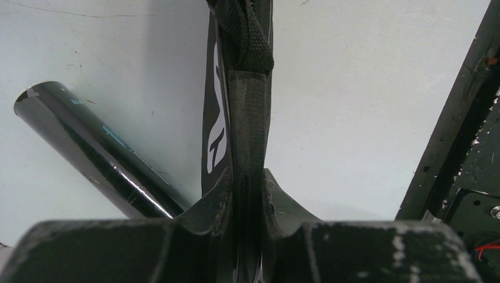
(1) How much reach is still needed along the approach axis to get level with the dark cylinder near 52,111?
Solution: Approximately 14.5 cm.
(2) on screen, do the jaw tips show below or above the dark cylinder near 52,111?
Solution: Below.
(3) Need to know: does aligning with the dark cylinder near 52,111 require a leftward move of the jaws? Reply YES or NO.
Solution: YES
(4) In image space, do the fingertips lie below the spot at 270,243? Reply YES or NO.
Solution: NO.
